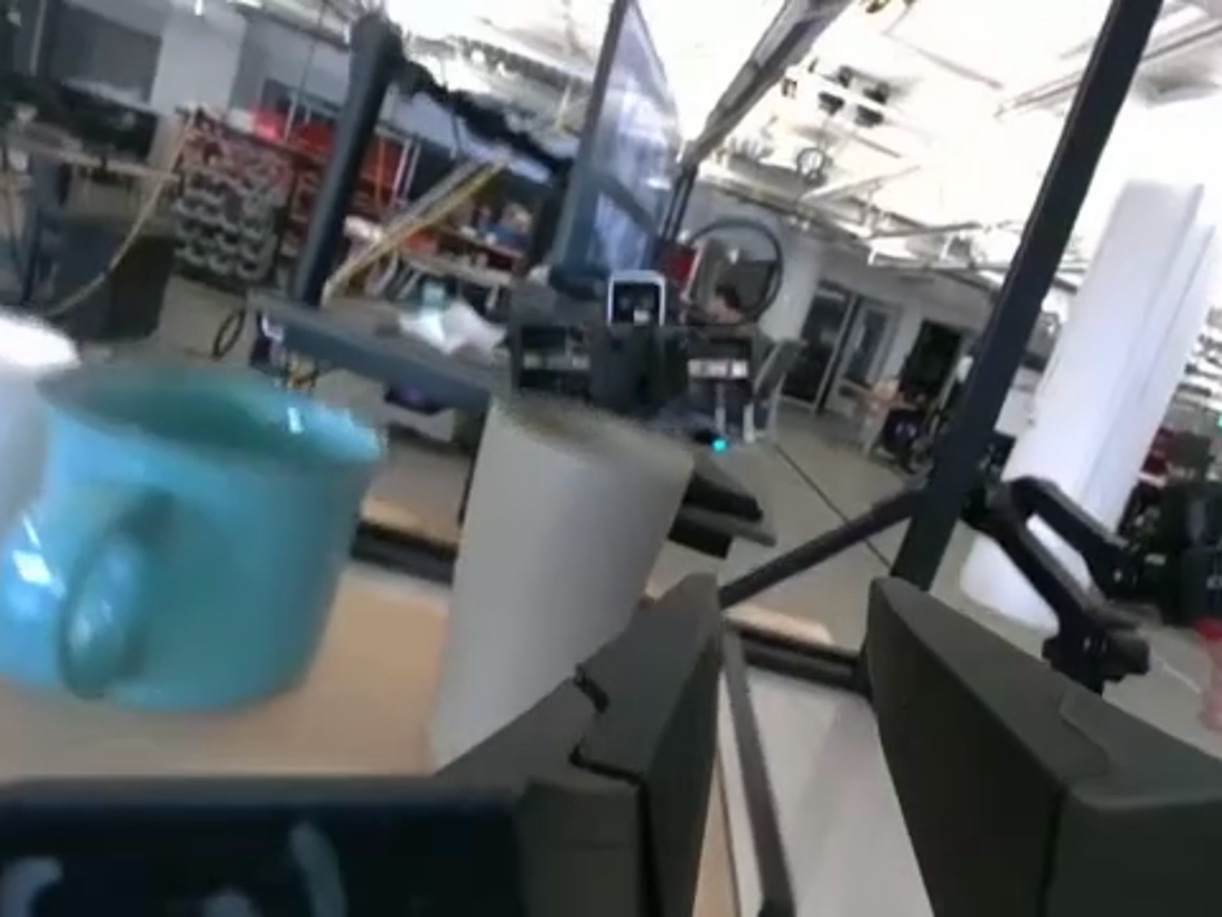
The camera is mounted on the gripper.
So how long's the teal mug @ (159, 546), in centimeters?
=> 13.9 centimeters
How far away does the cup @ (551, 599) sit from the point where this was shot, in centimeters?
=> 29.7 centimeters
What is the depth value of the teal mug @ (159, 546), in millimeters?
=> 260 millimeters
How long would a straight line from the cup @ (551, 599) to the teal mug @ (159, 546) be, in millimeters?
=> 125 millimeters
